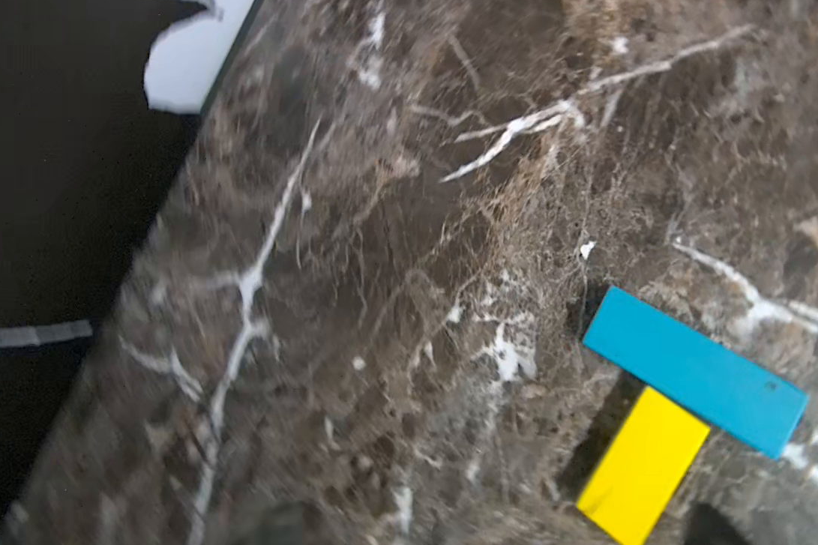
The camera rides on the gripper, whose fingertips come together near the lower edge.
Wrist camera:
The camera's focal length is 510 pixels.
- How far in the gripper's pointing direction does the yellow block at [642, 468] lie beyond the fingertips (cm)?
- 9.2 cm ahead.
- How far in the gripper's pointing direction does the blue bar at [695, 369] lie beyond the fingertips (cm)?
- 10.9 cm ahead.
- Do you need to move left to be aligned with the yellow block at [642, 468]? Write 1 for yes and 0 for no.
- 0
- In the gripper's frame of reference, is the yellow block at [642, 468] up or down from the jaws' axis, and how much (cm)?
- Move the gripper 9.4 cm down.
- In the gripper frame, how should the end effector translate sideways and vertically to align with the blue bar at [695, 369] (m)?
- Move 0.093 m right and 0.057 m down.
